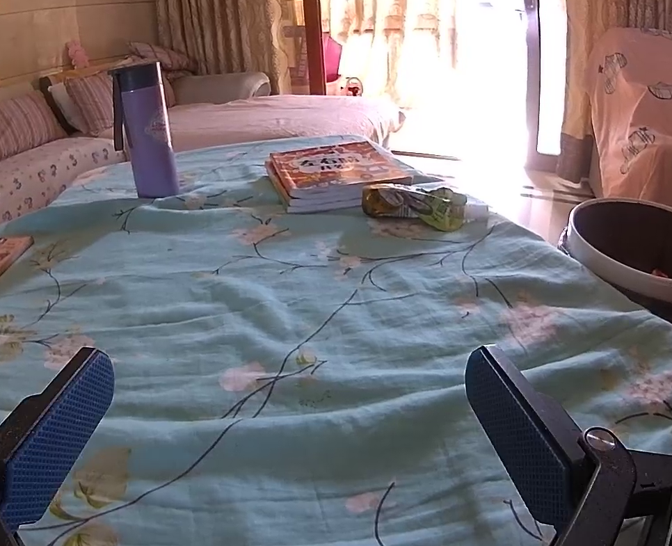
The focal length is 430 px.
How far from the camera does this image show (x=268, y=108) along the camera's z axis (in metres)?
1.879

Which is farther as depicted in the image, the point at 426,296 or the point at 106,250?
the point at 106,250

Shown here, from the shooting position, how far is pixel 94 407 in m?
0.093

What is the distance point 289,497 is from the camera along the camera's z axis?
195 millimetres

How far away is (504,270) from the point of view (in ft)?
1.240

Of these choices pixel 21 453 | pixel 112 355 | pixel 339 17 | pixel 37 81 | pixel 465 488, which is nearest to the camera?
pixel 21 453

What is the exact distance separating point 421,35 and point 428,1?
31.7 cm

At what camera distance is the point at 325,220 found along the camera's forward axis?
1.611 ft

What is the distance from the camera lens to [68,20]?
1950mm

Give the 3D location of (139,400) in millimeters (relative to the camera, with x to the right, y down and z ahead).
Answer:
(-124, 86, 250)

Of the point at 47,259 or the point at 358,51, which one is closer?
the point at 47,259

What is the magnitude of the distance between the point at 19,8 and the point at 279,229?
8.282 ft

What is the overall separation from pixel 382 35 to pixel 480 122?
1.214m

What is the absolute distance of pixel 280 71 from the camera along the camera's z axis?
2.477 meters

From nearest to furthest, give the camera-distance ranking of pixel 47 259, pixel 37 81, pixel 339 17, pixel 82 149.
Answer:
pixel 47 259 < pixel 82 149 < pixel 37 81 < pixel 339 17

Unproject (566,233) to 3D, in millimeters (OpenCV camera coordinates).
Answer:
(254, -36, 421)

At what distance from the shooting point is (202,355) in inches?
11.45

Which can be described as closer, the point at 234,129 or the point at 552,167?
the point at 234,129

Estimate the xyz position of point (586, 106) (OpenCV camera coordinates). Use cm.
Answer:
(127.8, -77.6, 175.8)

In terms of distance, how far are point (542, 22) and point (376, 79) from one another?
1.983m

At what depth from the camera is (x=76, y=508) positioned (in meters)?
0.172

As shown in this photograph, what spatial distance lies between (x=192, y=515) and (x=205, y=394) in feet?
0.295

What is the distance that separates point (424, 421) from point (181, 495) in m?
0.138
